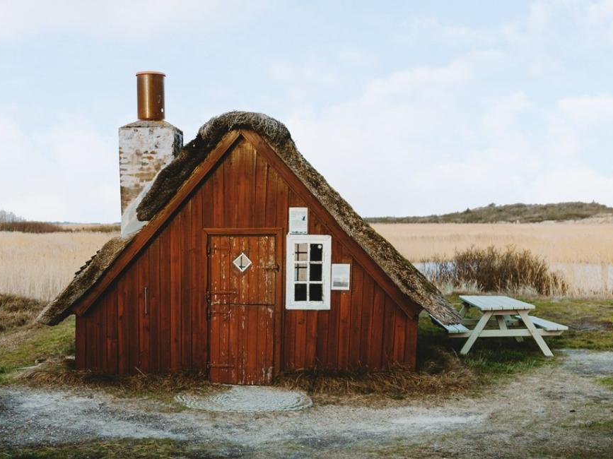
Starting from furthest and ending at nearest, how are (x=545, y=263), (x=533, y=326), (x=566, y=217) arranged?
(x=566, y=217) > (x=545, y=263) > (x=533, y=326)

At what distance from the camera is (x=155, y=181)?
860 cm

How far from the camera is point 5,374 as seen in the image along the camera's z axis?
32.6 feet

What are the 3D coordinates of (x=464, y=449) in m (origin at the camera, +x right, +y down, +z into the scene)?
(1.48, 2.08, 6.78)

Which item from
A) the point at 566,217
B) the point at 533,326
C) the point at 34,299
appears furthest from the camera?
the point at 566,217

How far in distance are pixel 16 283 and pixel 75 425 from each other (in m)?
13.2

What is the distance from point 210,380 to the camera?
9.12 meters

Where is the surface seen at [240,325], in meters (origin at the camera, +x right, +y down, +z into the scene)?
(-0.87, 1.25, 9.05)

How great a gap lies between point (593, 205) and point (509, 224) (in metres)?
13.3

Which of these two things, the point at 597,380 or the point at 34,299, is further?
the point at 34,299

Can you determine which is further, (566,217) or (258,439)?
(566,217)

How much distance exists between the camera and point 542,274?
22.0 meters

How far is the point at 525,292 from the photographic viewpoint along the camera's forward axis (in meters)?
20.6

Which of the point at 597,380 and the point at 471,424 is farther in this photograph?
the point at 597,380

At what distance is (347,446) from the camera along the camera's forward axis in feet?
22.4

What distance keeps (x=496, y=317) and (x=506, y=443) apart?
6.57 metres

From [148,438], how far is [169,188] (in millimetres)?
3300

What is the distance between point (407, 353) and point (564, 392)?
2070mm

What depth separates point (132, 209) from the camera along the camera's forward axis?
9.49 m

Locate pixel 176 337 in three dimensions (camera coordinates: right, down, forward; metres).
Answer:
(-1.72, 1.43, 9.11)

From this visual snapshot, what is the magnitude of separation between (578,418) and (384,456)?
2832 mm

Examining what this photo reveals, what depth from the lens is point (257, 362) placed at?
9.11 meters

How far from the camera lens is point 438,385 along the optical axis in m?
9.20
